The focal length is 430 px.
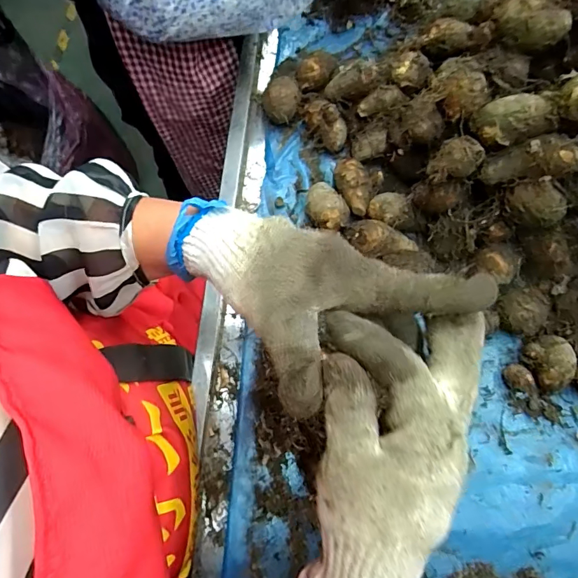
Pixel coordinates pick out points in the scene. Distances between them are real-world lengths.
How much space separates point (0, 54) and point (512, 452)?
4.425ft

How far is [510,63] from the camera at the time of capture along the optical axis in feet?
1.226

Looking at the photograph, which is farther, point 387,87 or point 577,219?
point 387,87

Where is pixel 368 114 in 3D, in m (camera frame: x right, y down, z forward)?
(0.090, -0.197, 0.484)

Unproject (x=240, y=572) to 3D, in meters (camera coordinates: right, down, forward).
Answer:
(-0.044, 0.255, 0.385)

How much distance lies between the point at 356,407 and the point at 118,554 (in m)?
0.128

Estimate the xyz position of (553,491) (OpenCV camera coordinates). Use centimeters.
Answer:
(25.4, 19.4, 41.0)

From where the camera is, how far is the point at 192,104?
59.2 cm

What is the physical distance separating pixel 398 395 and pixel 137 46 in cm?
52.7

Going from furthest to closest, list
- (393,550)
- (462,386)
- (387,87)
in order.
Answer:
(387,87), (462,386), (393,550)

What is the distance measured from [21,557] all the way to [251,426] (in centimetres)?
26.5

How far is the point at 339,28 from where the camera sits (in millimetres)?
582

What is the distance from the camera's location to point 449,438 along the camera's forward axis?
0.207 meters

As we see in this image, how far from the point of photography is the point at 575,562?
39.0 centimetres

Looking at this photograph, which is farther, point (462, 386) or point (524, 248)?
point (524, 248)

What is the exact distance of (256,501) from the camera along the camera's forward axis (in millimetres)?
406

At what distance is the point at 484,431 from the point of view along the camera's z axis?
1.397 feet

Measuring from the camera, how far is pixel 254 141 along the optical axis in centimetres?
52.8

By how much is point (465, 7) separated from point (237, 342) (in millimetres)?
466

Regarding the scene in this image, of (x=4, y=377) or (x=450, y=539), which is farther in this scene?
(x=450, y=539)

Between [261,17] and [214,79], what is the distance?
0.130 metres

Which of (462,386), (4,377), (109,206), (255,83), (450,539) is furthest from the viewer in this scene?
(255,83)

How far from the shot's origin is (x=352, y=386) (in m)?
0.224
